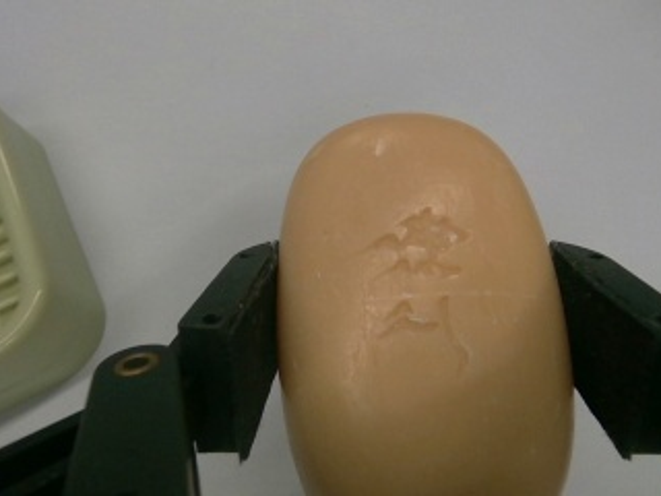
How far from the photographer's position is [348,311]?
0.08 m

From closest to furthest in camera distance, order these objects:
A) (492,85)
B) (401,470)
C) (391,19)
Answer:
(401,470)
(492,85)
(391,19)

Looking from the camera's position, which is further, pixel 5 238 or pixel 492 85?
pixel 492 85

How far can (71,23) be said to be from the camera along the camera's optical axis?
241mm

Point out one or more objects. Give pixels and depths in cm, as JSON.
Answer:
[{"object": "peach-coloured soap bar", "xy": [426, 311], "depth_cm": 7.5}]

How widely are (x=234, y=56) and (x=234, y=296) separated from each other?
184 millimetres

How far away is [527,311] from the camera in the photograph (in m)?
0.08

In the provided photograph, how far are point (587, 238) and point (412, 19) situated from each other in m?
0.14

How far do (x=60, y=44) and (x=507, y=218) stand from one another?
24.6cm

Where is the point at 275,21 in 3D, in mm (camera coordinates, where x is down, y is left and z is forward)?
(-119, 28, 236)

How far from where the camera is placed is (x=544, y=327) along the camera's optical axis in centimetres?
7.7

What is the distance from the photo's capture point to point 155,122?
0.685ft

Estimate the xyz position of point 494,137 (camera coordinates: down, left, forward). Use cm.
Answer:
(-5.0, -7.4, 19.6)

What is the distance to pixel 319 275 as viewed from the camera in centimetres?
8.2

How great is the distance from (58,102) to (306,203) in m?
0.18

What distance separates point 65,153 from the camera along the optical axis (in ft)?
0.67

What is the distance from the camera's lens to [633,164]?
185mm

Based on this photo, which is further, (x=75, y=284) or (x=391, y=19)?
(x=391, y=19)
